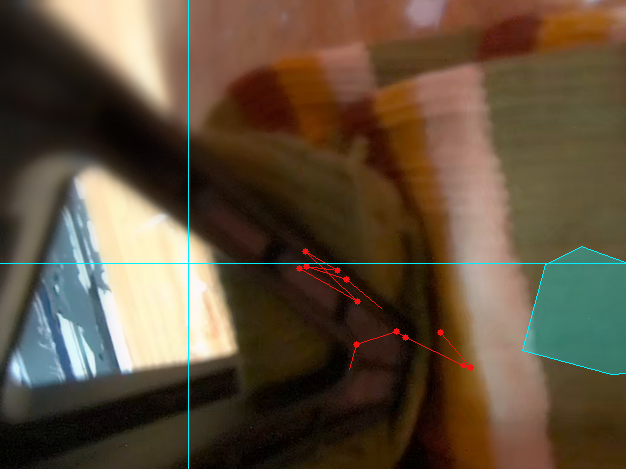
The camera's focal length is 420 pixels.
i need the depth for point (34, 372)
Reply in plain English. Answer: It's 252 millimeters away.
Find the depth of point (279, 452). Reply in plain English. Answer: 65 millimeters.
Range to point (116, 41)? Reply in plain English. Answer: About 121 millimeters.
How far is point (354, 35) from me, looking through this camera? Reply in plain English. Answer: 77 millimeters, roughly.
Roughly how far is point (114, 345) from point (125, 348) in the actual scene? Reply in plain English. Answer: 7 millimeters
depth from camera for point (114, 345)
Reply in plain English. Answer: 191 millimeters or so.
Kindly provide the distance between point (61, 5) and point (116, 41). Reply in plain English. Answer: Estimated: 30 millimeters.
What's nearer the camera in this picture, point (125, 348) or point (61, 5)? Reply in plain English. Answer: Point (61, 5) is in front.
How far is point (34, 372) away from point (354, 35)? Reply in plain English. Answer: Straight line: 257 millimeters.
